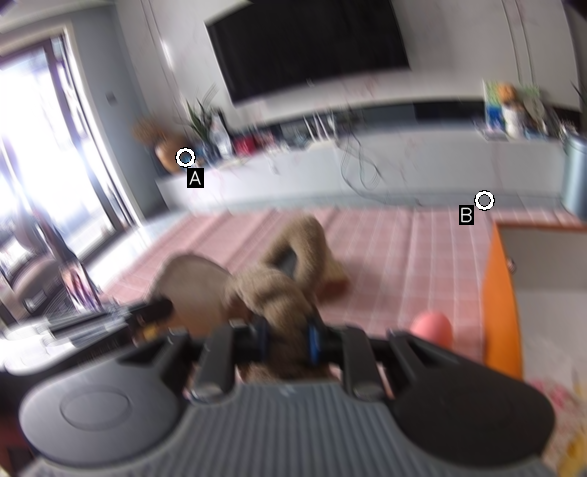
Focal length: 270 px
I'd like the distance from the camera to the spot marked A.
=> ~216.5 cm.
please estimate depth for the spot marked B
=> ~117.7 cm.
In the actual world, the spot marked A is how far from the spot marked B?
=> ~223.3 cm.
